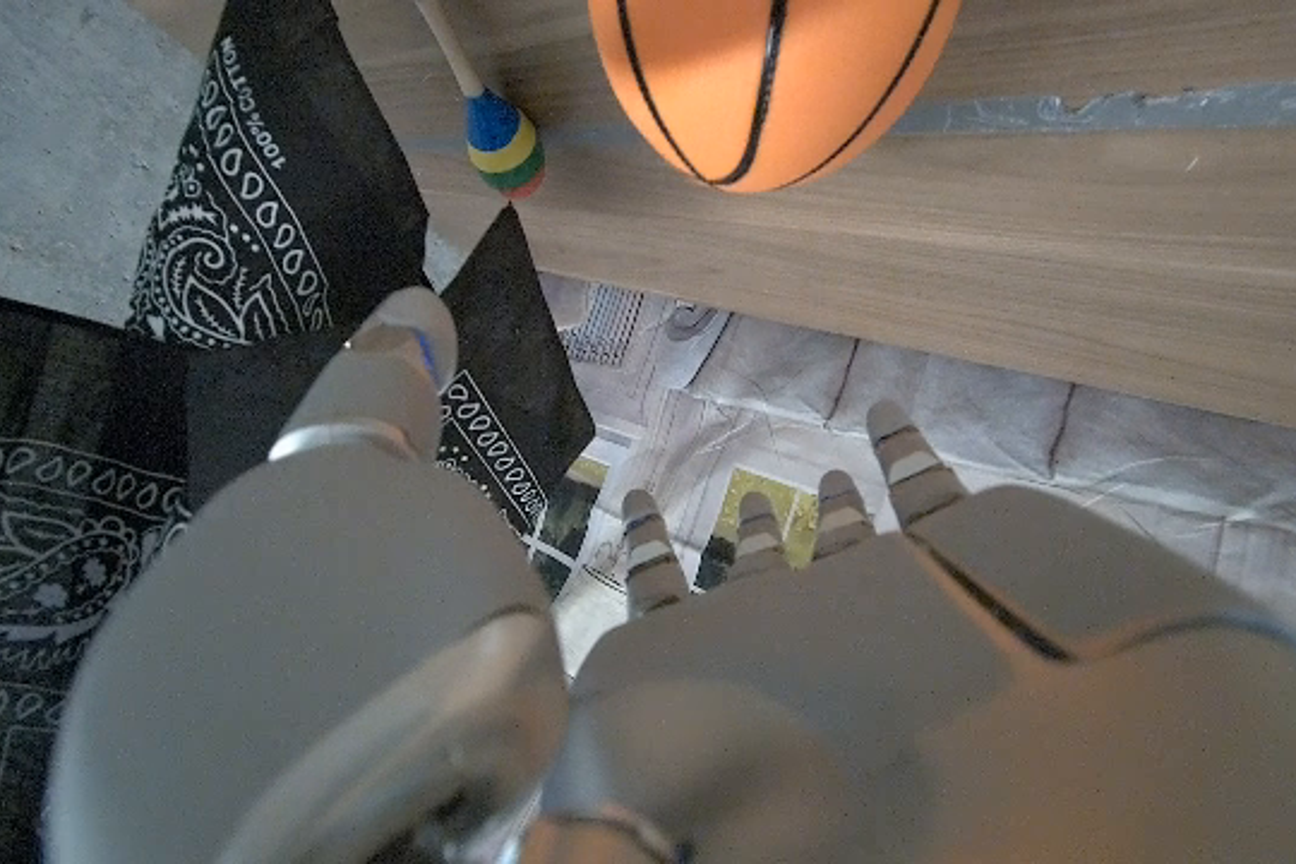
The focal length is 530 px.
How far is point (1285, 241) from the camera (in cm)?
24.1
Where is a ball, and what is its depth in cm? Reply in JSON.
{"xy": [814, 70], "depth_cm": 15.6}
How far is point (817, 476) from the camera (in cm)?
52.1
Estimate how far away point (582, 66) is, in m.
0.347
